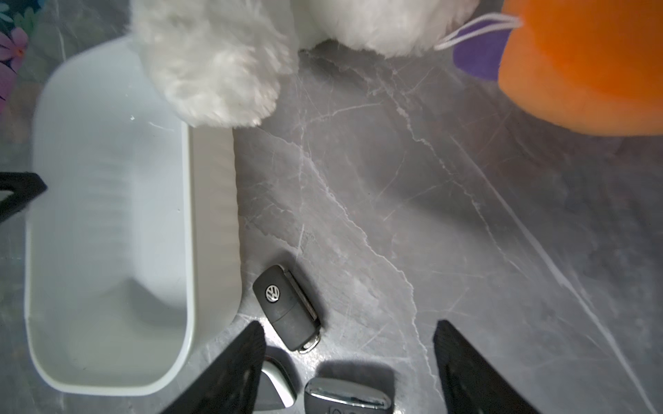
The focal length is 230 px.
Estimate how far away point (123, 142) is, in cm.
24.6
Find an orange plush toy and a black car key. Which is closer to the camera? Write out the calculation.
Orange plush toy: at (576, 53), depth: about 10.8 cm
Black car key: at (286, 306), depth: about 18.6 cm
Compare the depths: 10.8 < 18.6
Closer to the camera: orange plush toy
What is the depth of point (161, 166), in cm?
24.4
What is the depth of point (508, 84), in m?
0.133
